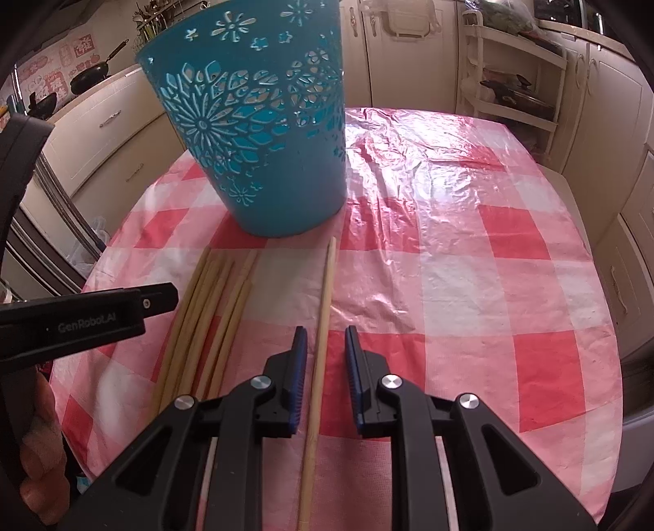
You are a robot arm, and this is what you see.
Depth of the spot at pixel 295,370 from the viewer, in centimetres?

approximately 8.9 centimetres

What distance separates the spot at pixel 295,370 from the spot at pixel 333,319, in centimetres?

approximately 5.3 centimetres

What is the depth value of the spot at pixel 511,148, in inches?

approximately 8.7 inches

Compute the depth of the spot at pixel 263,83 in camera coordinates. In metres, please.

approximately 0.089 metres

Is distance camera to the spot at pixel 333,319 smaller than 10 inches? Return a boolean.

true

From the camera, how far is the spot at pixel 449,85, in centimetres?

approximately 71.9 centimetres

